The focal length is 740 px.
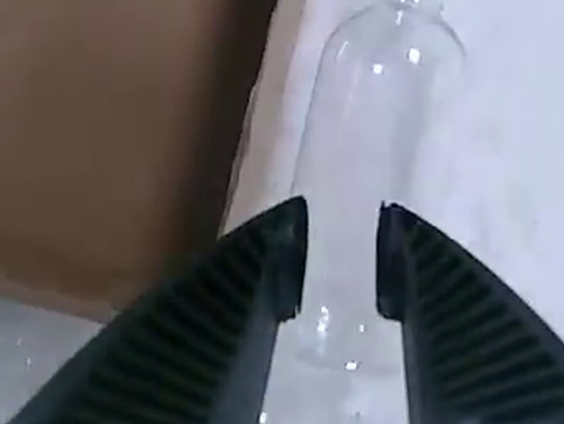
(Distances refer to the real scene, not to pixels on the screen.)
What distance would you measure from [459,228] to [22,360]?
0.450 feet

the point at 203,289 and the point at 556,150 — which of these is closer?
the point at 203,289

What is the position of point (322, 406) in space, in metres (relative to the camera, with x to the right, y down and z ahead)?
(0.012, 0.056, 0.223)

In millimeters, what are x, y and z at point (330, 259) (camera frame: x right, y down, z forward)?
(15, 14, 223)

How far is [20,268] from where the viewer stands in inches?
8.96

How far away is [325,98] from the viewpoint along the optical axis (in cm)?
22.5

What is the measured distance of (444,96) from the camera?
223mm

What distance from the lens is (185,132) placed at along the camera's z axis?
237mm

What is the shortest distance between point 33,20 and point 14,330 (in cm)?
9.7

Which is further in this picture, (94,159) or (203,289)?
(94,159)

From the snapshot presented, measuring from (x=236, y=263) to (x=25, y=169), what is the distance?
14.1 centimetres

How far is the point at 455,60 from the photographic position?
223 mm

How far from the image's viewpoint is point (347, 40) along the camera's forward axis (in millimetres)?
224

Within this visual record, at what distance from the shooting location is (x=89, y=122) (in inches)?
9.49

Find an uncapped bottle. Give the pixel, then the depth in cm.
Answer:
(375, 106), 22.2 cm

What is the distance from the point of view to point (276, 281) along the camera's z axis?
0.420ft

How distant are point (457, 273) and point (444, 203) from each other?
10.4cm
